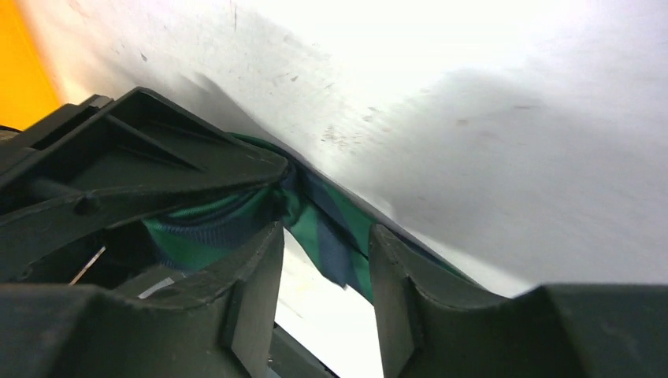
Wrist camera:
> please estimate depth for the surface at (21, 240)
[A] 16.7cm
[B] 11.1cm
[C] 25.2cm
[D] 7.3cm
[B]
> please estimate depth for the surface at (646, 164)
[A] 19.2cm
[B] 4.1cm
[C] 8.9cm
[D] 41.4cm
[C]
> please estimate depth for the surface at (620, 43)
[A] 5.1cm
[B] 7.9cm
[B]
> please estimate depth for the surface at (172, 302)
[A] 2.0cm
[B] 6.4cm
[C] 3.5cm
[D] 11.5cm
[B]
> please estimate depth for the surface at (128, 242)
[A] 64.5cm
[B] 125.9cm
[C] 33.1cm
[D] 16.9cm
[D]
